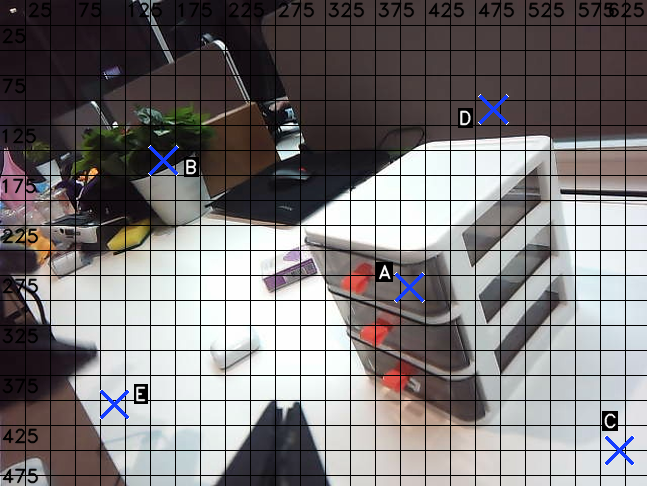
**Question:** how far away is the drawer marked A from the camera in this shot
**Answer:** Around 30.0 cm.

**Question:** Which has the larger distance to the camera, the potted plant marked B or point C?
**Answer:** The potted plant marked B.

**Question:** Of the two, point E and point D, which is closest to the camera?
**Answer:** Point E.

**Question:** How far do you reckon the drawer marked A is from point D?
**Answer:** Around 52.9 cm.

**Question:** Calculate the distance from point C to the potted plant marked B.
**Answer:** Around 96.6 cm.

